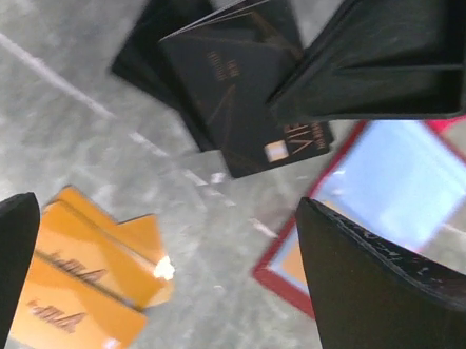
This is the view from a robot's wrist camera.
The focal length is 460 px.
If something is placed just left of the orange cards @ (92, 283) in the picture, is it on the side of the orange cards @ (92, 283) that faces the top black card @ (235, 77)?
no
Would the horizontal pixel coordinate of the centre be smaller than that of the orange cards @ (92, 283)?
no
